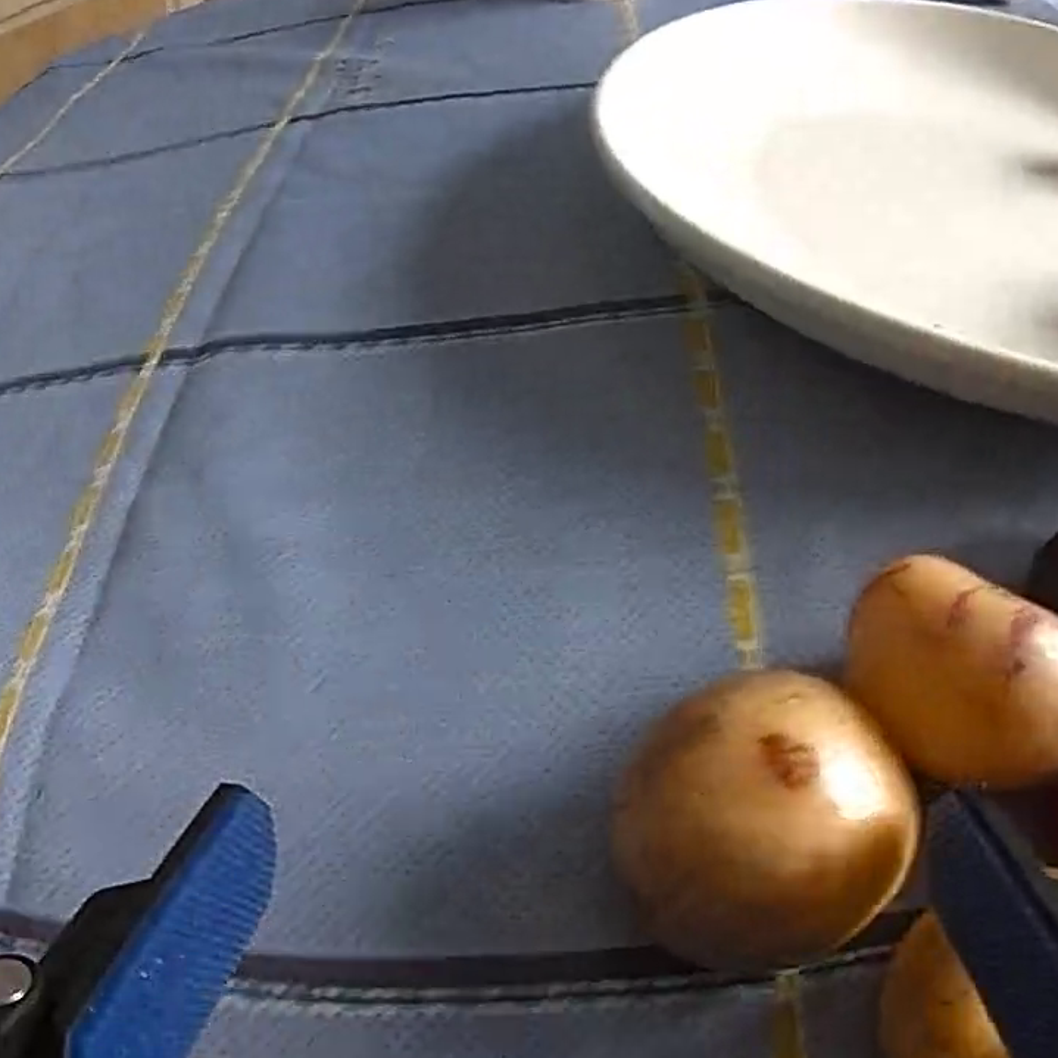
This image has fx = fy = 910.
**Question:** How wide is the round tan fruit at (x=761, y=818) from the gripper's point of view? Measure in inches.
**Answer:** 1.6 inches

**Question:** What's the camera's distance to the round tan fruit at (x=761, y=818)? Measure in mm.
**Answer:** 112 millimeters

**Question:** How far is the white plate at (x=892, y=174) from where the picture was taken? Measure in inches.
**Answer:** 10.4 inches

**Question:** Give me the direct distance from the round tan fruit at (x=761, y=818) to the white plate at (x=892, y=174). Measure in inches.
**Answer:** 9.1 inches

